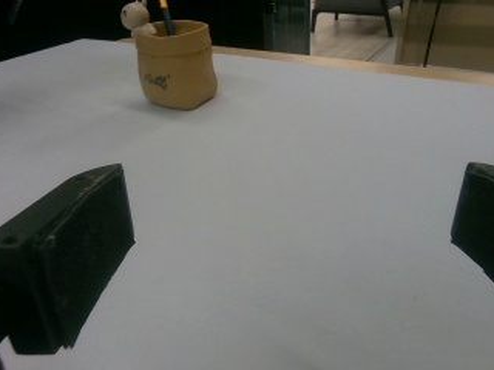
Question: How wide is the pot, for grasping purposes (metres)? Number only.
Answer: 0.077

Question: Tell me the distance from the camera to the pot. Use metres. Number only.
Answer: 0.336

